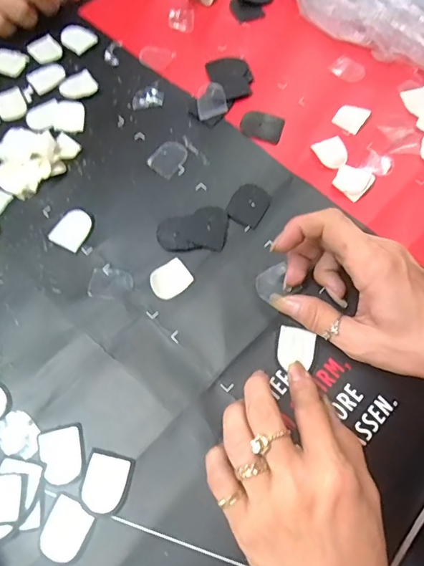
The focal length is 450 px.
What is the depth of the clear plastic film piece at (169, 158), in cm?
35.3
